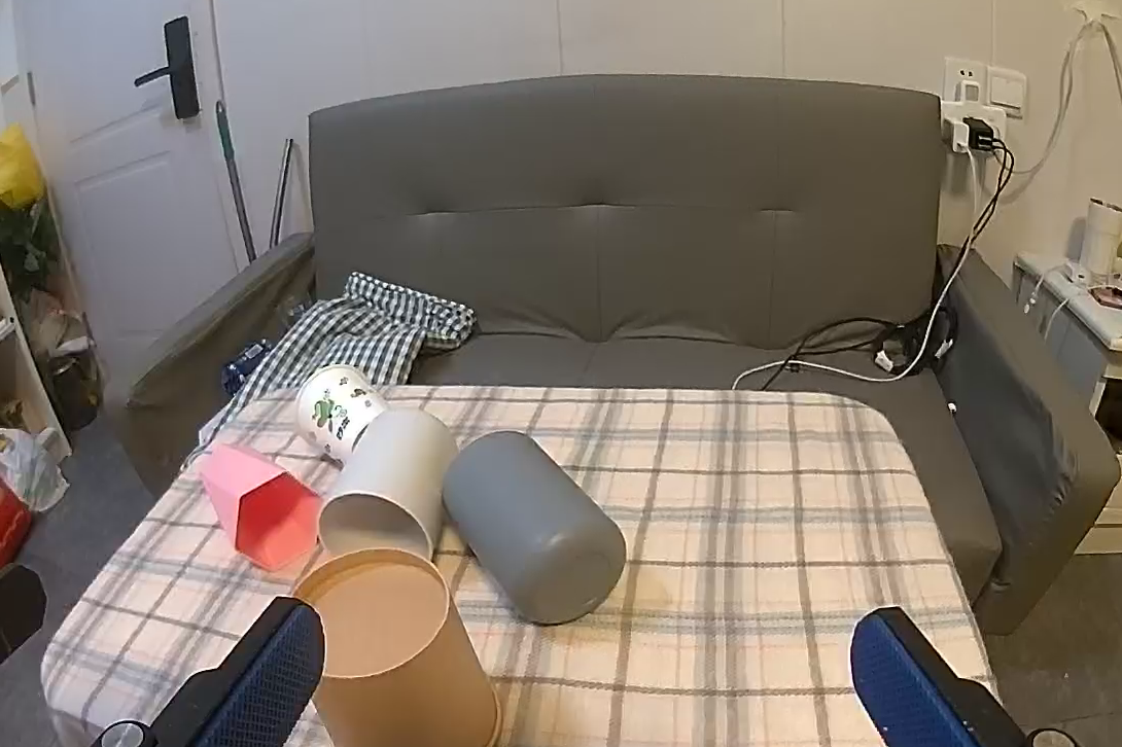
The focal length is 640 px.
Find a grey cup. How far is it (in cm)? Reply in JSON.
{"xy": [548, 546], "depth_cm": 30.5}
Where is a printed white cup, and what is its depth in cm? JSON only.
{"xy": [336, 406], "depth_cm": 43.0}
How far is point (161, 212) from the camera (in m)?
1.337
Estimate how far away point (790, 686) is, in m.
0.289
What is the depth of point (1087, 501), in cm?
53.7
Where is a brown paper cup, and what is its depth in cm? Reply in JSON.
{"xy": [405, 700], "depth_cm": 22.0}
